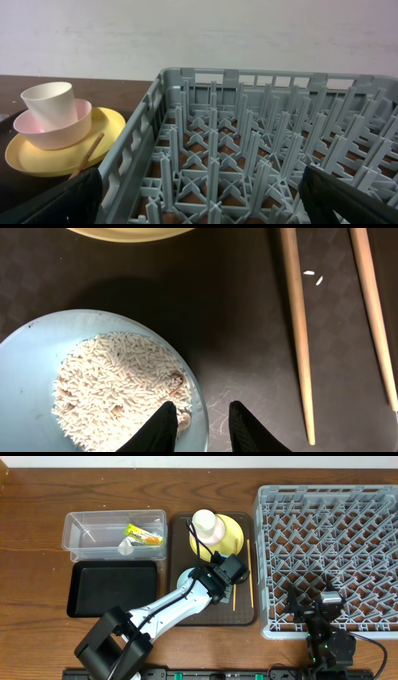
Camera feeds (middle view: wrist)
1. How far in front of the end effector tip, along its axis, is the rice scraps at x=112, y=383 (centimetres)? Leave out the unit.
3.7
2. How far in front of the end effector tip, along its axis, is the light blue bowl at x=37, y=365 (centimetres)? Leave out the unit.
3.0
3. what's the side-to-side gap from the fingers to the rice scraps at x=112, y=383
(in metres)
left 0.058
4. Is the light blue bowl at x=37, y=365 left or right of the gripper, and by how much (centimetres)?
left 9.7
